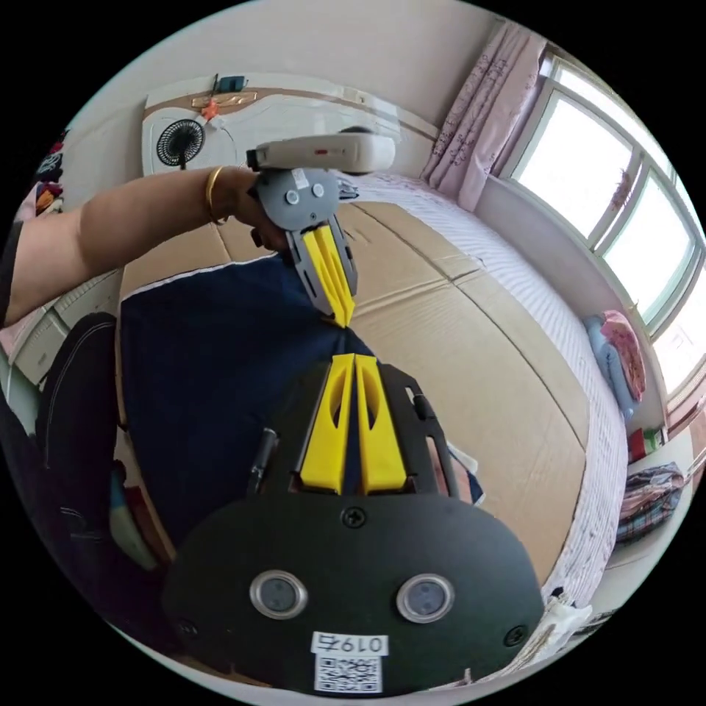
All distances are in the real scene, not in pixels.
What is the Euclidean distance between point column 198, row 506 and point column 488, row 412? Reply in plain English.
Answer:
They're about 57.3 centimeters apart.
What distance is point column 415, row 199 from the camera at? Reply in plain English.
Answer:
Depth: 129.7 centimeters.
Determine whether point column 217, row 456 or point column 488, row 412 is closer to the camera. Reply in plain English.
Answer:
Point column 217, row 456, I think.
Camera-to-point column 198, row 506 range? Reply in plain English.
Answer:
Maybe 18.9 centimeters.
